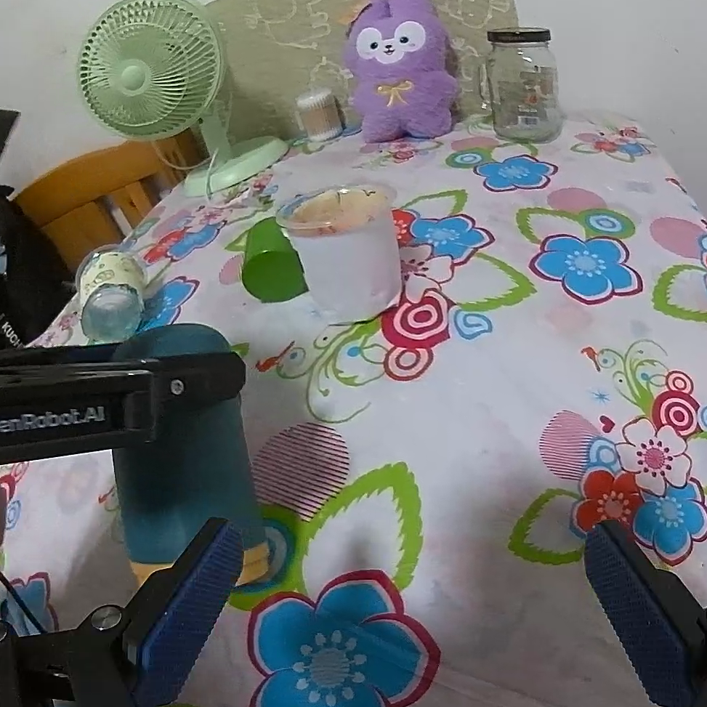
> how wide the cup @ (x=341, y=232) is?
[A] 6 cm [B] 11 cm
[A] 6 cm
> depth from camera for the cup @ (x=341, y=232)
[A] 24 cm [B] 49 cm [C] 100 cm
[A] 24 cm
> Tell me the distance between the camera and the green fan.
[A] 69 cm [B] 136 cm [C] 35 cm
[C] 35 cm
